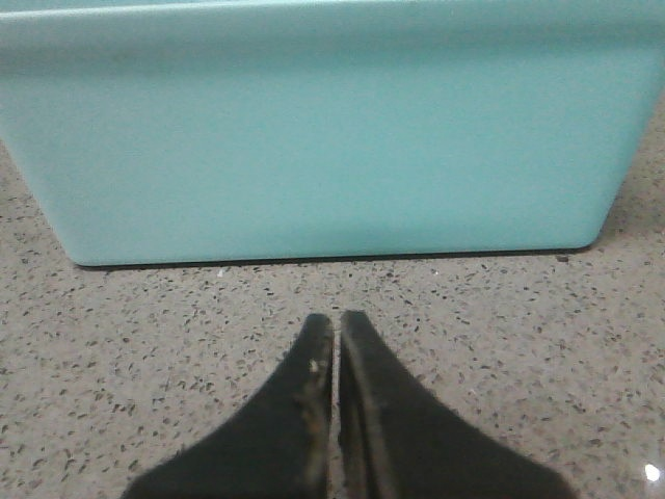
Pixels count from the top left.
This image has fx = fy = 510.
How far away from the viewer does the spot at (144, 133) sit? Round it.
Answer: Looks like 17 centimeters.
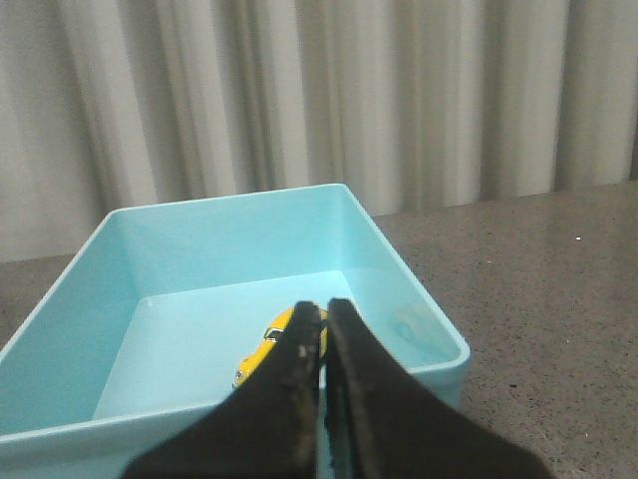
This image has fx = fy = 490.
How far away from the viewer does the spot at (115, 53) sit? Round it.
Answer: Looks like 61 centimeters.
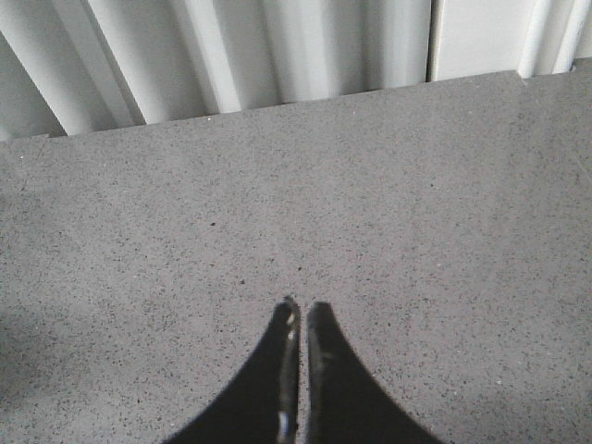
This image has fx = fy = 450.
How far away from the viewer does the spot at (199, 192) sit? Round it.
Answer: Looks like 56 centimeters.
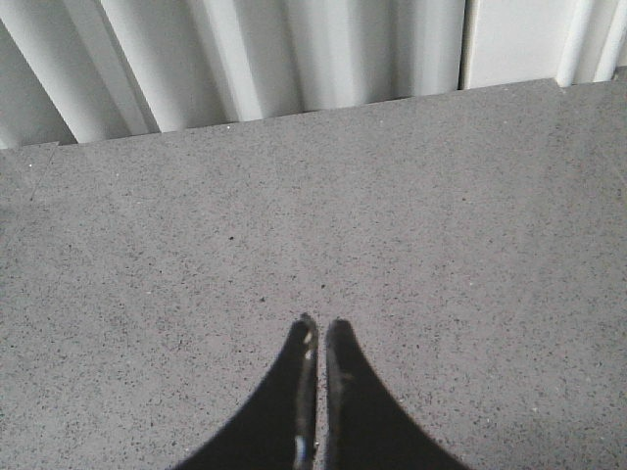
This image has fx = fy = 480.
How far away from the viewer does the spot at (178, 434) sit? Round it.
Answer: Looks like 39 centimeters.
